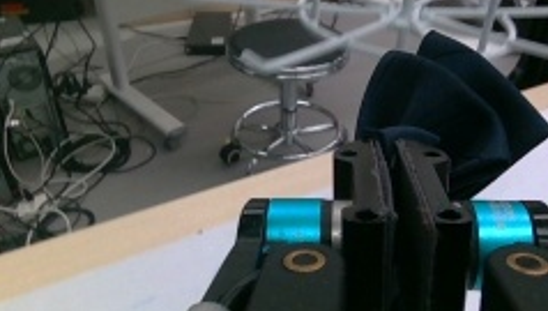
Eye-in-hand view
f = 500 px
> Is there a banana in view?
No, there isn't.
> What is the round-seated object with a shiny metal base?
It is a stool on wheels.
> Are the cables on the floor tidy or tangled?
The cables on the floor are tangled.
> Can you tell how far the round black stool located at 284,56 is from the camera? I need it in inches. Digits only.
48.3
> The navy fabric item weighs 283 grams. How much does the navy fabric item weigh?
The navy fabric item weighs 283 grams.
